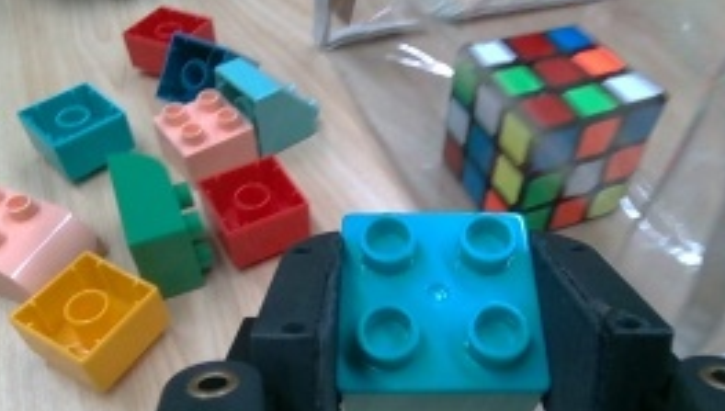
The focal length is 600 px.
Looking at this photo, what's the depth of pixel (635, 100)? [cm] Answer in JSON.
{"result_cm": 20.6}
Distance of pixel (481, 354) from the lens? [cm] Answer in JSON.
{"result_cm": 8.7}
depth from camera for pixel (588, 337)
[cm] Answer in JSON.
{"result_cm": 7.4}
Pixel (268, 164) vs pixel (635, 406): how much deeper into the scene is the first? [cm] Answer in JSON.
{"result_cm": 16.3}
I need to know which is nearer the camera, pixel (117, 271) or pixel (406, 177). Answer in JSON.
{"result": "pixel (117, 271)"}
